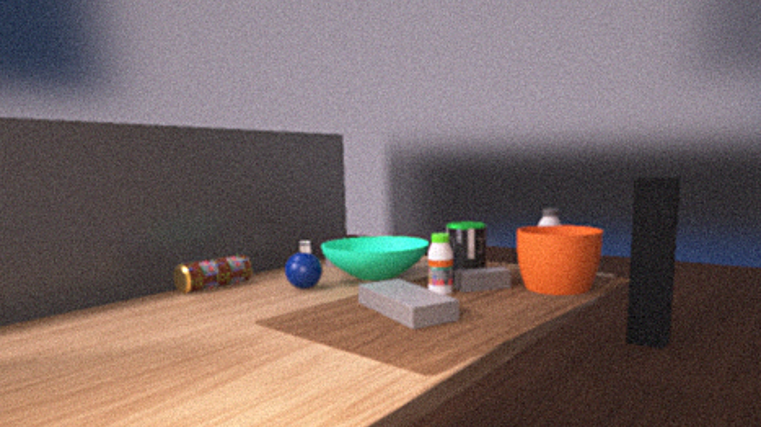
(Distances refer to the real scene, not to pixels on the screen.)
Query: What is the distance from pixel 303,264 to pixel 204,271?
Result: About 18.1 centimeters.
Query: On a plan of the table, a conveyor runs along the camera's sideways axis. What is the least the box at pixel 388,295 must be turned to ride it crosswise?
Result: About 27°.
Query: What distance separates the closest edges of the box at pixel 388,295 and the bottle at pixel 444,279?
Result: About 5.5 centimeters.
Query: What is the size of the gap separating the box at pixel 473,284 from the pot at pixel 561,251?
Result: About 1.7 centimeters.
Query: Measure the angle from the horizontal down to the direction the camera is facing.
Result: About 5°.
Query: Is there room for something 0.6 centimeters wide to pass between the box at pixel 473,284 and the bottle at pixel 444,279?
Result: Yes.
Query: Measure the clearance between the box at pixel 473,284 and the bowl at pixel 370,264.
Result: About 9.0 centimeters.
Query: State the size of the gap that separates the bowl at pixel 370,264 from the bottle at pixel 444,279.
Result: About 6.1 centimeters.
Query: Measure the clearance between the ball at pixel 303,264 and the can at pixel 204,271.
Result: About 9.3 centimeters.
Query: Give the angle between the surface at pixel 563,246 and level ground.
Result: About 88°.
